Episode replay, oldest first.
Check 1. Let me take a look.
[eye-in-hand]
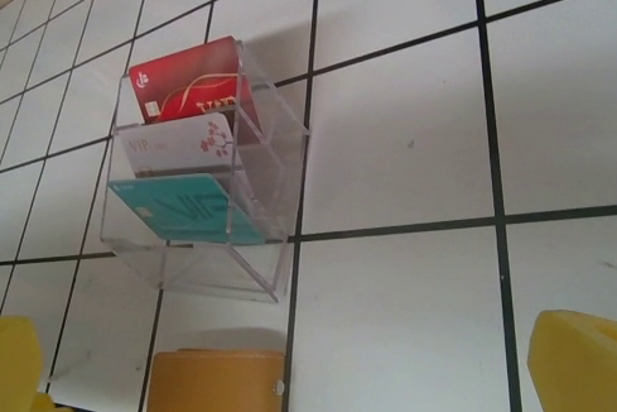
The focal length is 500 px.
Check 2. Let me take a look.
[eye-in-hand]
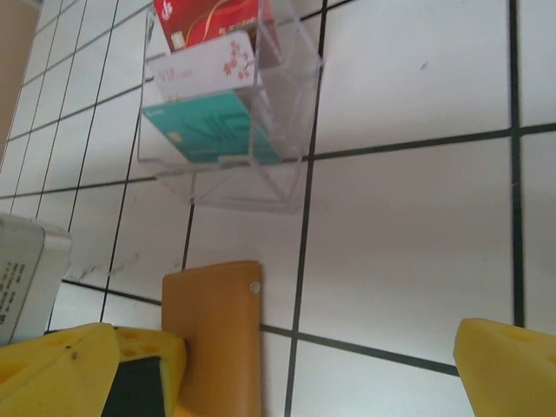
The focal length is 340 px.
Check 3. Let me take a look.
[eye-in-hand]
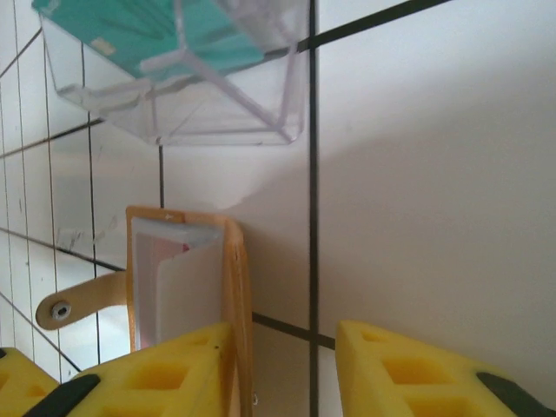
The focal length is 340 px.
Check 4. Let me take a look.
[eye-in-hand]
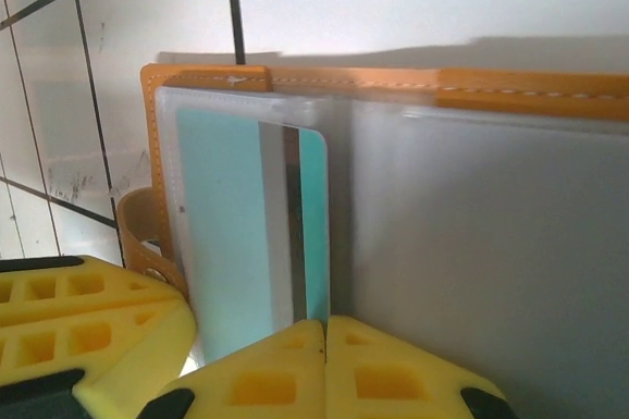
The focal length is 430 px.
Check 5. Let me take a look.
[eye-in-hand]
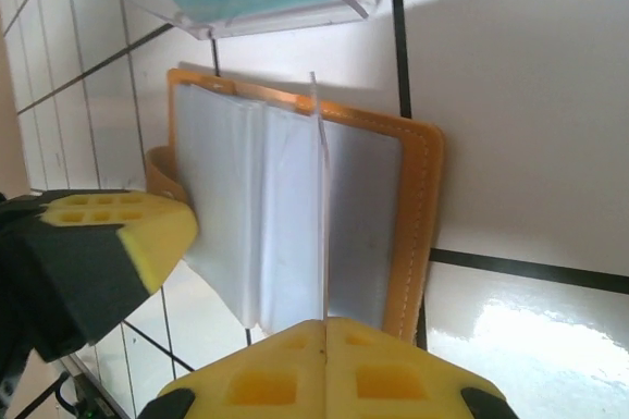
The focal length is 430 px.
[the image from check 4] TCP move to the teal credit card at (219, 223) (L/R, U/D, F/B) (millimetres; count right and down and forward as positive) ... -27, -14, 25
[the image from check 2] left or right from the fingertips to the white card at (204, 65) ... left
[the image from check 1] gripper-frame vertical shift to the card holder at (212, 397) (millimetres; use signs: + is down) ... 132
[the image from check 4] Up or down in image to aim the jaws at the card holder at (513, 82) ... up
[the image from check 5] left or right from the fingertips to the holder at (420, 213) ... right
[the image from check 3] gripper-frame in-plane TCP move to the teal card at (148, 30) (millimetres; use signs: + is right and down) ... -50, -76
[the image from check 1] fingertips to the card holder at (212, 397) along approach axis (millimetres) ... 89
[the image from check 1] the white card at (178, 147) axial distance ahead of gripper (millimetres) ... 175
